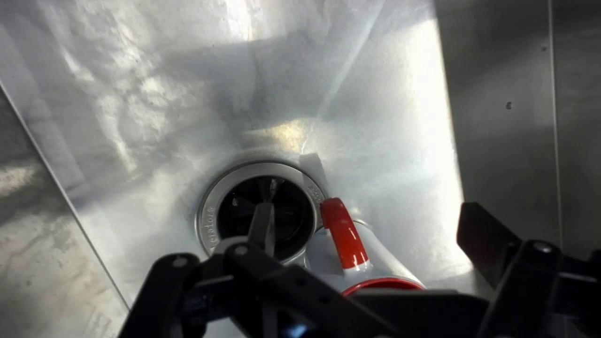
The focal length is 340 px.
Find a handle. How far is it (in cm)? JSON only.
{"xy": [339, 224], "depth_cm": 22.8}
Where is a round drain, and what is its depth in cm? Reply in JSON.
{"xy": [261, 182], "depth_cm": 29.5}
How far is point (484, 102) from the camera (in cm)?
29.7
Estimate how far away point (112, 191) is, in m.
0.279
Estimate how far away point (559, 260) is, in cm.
11.0
